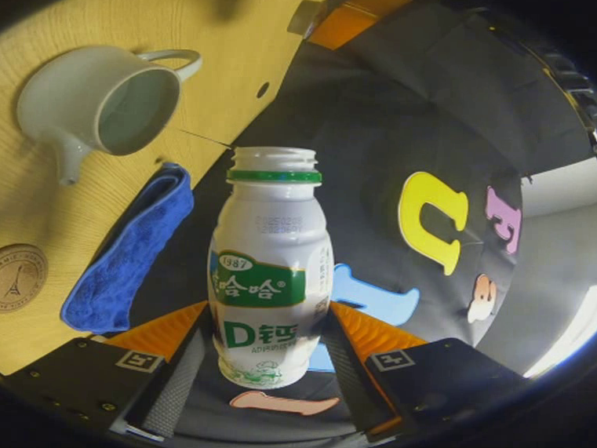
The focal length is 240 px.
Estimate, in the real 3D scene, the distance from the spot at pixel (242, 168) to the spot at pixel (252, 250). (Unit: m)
The Euclidean distance from the spot at pixel (242, 168) to the spot at pixel (252, 250) measures 0.040 metres.

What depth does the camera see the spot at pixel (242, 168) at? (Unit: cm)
From where the picture was taken, the spot at pixel (242, 168) is about 9.8 centimetres away.

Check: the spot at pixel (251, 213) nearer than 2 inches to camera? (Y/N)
N

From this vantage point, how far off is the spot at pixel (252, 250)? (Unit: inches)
From the viewpoint of this photo, the spot at pixel (252, 250) is 3.7 inches away.

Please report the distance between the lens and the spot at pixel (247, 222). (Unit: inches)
The depth of the spot at pixel (247, 222) is 3.8 inches.

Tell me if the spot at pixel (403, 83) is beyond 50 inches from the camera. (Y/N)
N

